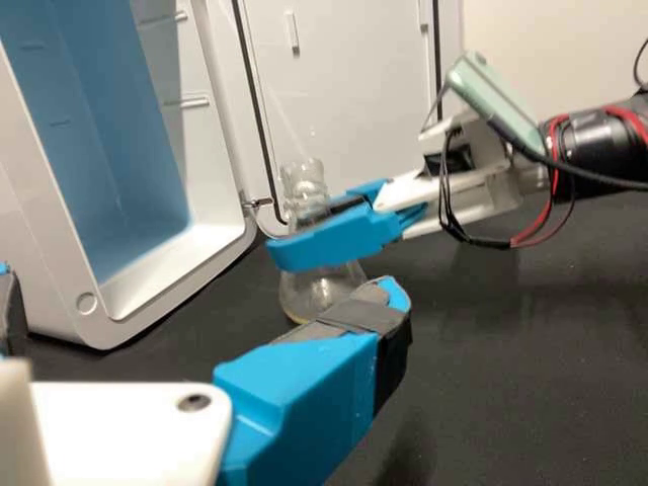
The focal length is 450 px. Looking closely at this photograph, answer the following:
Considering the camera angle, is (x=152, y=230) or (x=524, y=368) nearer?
(x=524, y=368)

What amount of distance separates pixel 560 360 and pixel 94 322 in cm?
36.0

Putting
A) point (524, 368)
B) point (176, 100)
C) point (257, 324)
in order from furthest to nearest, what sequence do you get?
point (176, 100)
point (257, 324)
point (524, 368)

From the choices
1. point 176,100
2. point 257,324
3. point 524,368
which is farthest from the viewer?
point 176,100

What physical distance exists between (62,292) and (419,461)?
29.0cm

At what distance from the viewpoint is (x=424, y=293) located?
41.7 cm

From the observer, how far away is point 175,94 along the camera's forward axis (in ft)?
1.69

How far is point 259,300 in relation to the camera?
0.45 metres

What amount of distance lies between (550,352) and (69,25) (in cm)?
61.5

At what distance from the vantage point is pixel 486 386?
0.30 metres

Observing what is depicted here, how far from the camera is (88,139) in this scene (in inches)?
23.09

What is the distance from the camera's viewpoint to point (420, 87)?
0.50m

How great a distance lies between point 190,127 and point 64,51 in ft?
0.64

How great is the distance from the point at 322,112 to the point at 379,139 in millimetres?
72

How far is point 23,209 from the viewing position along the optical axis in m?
0.33

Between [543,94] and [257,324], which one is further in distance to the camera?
[543,94]

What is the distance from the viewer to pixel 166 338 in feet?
1.36

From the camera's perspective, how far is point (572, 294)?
15.00 inches

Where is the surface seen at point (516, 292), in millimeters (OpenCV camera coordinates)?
(169, 41, 395)

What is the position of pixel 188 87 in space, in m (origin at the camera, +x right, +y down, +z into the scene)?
(-0.147, -0.174, 0.505)

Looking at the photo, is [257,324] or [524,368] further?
[257,324]

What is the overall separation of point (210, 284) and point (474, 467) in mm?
336

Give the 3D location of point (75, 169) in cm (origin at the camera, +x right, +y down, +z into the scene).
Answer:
(-30.9, -9.4, 57.5)
